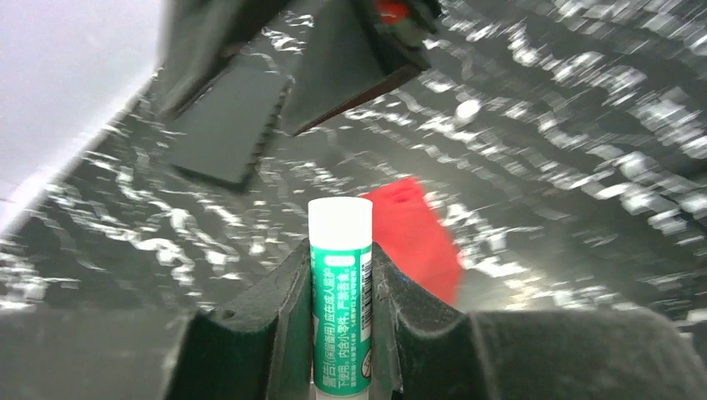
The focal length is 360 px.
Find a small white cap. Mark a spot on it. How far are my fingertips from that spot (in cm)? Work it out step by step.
Where the fingertips would meet: pixel (341, 246), depth ≈ 14.9 cm
Small white cap: pixel (339, 214), depth ≈ 10.3 cm
Forward = object depth − fingertip depth = 10.3 − 14.9 = -4.6 cm
Right of the fingertips ≈ 0.0 cm
Down from the fingertips ≈ -1.5 cm
Straight-line distance = √(forward² + right² + down²) = √((-4.6)² + 0.0² + (-1.5)²) = 4.8 cm
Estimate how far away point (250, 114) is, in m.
0.45
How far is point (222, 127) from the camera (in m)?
0.45
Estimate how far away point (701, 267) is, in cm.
36.8
